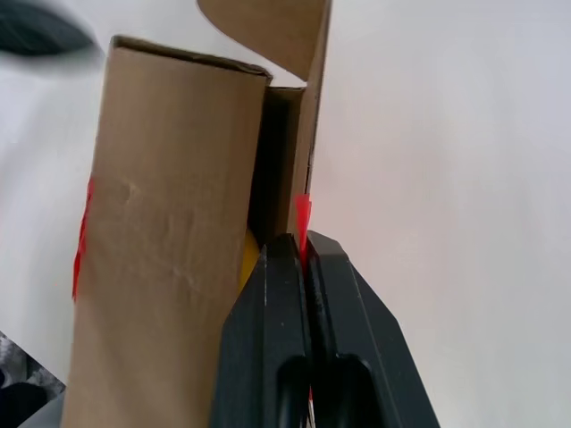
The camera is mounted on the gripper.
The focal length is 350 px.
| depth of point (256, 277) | 7 centimetres. |
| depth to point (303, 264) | 8 centimetres. |
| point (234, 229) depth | 10 centimetres. |
